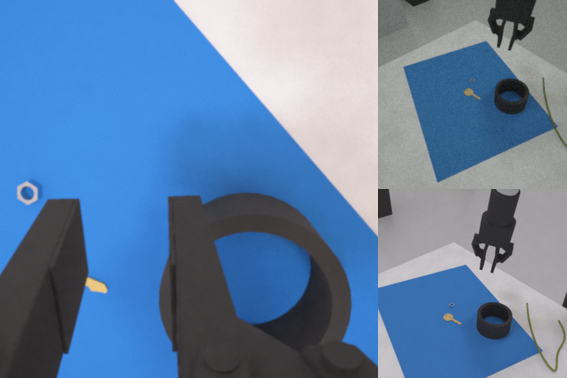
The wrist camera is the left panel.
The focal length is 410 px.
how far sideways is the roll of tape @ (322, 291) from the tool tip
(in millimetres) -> Just about 95 mm to the right.
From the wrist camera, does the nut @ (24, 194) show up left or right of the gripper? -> Left, as far as I can tell.
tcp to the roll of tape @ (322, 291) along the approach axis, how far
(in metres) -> Roughly 0.085 m.
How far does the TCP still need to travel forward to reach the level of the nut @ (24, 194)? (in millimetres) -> 141 mm along the approach axis.
